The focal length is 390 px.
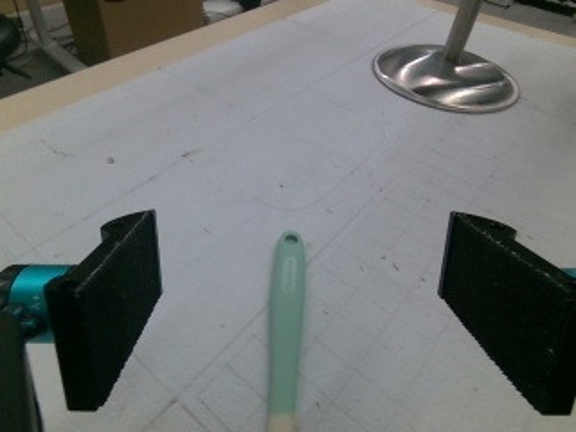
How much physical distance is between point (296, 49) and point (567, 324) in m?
0.43

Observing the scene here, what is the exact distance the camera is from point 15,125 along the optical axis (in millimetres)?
304

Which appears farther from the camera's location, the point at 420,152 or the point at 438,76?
the point at 438,76

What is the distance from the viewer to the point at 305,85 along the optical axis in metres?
0.39

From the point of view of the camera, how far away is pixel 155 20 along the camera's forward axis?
161.8 centimetres

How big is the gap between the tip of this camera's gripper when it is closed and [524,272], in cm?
5.7

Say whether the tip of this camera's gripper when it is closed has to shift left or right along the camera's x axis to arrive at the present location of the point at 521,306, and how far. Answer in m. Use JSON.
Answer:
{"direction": "right", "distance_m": 0.041}

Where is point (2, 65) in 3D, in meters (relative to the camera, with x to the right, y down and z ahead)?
(-0.697, -0.367, 0.903)

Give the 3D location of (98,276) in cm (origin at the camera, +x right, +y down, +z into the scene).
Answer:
(-3.4, 1.1, 6.7)

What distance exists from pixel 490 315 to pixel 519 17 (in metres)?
3.06

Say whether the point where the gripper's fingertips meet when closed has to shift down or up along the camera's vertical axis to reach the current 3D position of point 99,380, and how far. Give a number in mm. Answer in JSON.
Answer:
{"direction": "down", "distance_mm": 21}

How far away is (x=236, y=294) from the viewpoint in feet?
0.70

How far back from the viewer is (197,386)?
6.96 inches

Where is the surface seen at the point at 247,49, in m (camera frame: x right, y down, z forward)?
(-0.046, -0.188, 0.437)

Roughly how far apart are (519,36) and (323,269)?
487 millimetres

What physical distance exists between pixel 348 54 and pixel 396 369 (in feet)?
1.18

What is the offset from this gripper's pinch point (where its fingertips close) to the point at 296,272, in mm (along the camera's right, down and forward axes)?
(2, 25, 113)

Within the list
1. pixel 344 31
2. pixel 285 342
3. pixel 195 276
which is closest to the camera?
pixel 285 342

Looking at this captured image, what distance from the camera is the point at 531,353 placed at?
0.238 ft

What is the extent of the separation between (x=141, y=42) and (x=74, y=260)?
1665 mm

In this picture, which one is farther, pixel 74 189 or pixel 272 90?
pixel 272 90

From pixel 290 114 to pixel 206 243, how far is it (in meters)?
0.16

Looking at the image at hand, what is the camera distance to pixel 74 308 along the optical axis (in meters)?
0.06

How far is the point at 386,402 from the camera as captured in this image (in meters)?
0.18

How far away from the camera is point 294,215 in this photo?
0.26 metres

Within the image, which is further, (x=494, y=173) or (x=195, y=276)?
(x=494, y=173)

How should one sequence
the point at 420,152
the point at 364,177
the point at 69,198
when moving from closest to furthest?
the point at 69,198 < the point at 364,177 < the point at 420,152
